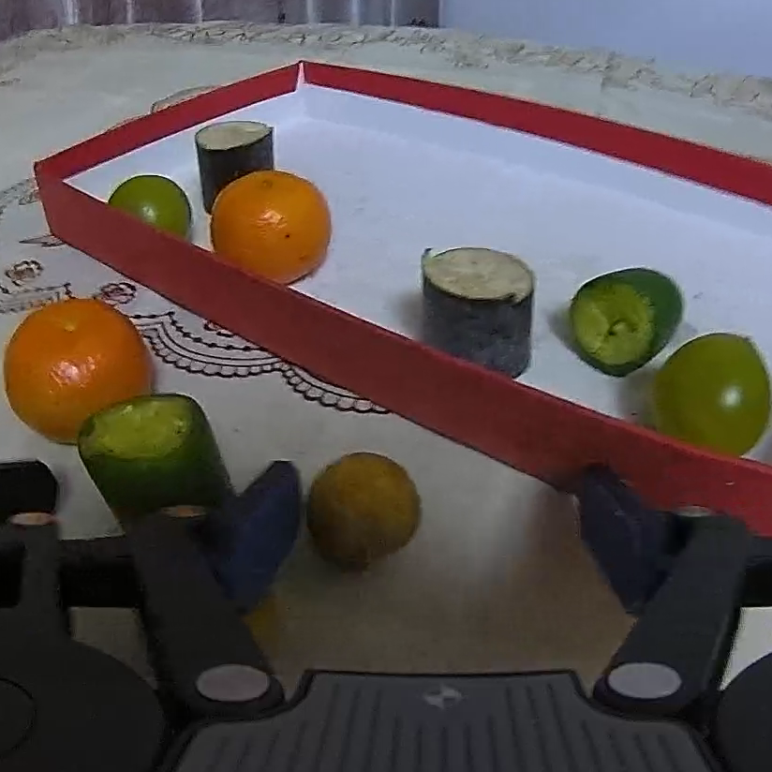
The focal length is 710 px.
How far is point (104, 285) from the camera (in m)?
0.251
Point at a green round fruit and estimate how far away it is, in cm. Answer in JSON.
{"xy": [714, 393], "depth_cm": 17.1}
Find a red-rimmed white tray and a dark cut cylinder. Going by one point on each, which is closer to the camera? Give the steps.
Red-rimmed white tray: pixel (417, 165), depth ≈ 34.4 cm
Dark cut cylinder: pixel (480, 291), depth ≈ 19.7 cm
Comparison: 19.7 < 34.4
Answer: dark cut cylinder
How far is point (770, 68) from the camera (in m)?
0.965
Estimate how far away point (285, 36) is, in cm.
59.2
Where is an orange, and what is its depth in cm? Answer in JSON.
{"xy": [73, 355], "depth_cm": 17.1}
